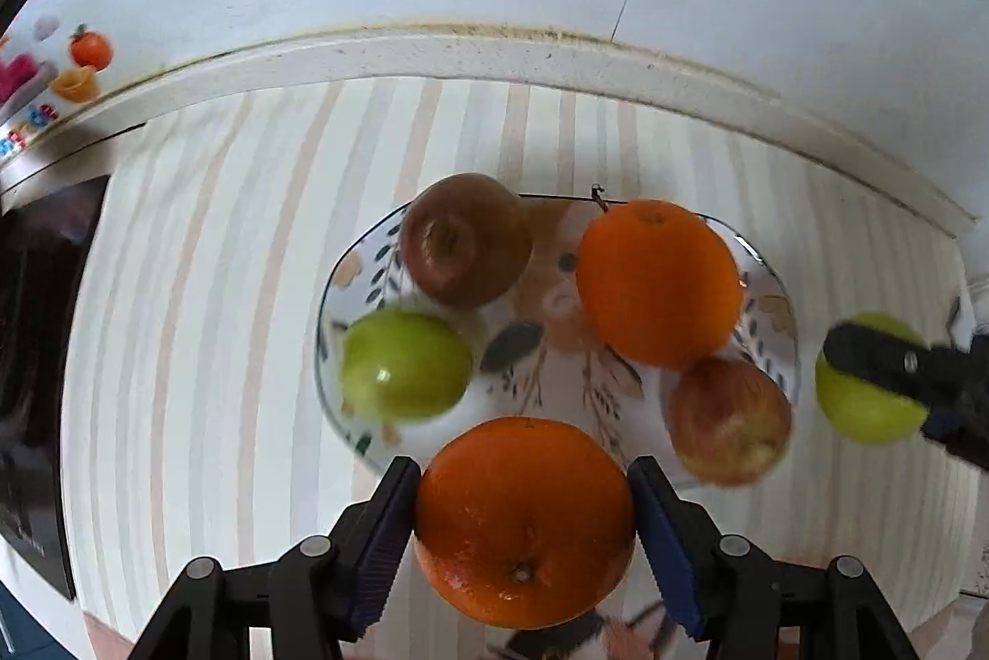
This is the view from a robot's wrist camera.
Operator: To get the brown-red apple at x=466, y=240 sliding toward the red-yellow apple at x=729, y=419, which side of it do I hit, left or right, camera view?
Robot: left
Operator: Viewing this photo the right way up, on which side of the green apple at x=405, y=364 does the red-yellow apple at x=729, y=419 appear: right or left?
Robot: right
